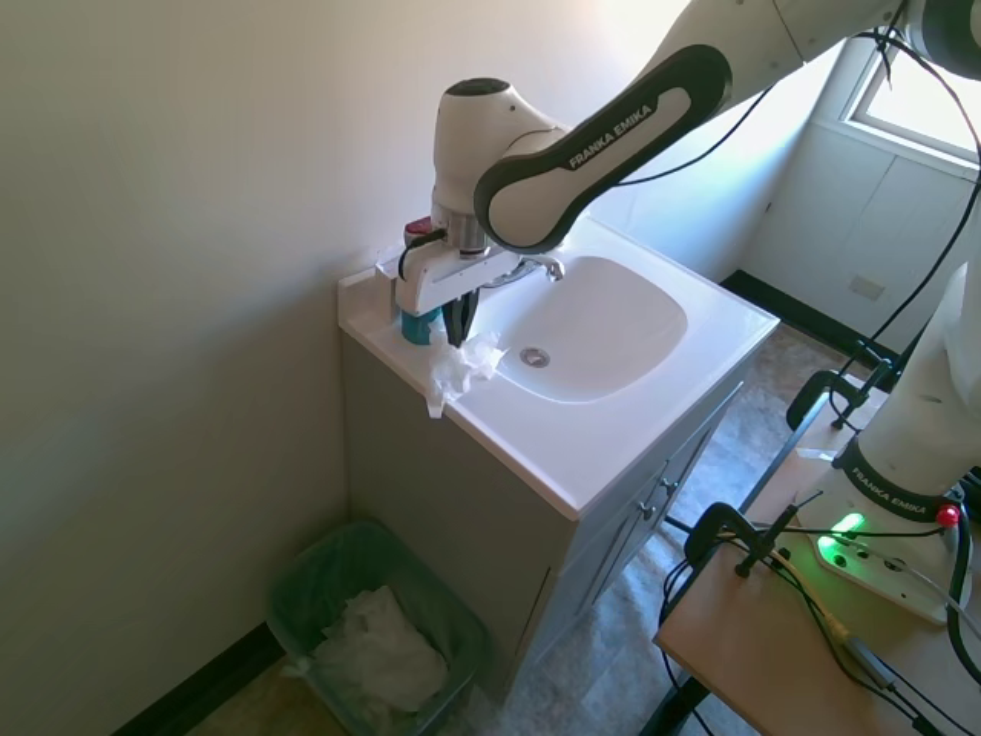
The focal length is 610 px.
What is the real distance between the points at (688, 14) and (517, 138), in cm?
20.0
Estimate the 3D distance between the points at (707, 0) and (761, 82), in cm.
8.1
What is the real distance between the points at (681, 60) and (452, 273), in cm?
35.0
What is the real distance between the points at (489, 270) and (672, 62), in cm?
35.7
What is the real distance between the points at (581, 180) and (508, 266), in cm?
27.8
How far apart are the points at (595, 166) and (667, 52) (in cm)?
10.6
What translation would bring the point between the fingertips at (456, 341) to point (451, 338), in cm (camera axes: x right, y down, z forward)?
-0.6, -0.4, -1.3
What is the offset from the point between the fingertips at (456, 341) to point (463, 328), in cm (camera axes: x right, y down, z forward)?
1.2, -1.6, -2.2
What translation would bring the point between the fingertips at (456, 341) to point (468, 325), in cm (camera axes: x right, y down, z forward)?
1.8, -2.0, -2.0
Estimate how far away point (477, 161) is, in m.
0.65
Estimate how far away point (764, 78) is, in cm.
52.4
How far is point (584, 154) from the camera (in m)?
0.54
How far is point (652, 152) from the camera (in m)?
0.54
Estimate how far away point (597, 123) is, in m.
0.53
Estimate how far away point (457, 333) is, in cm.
83.6
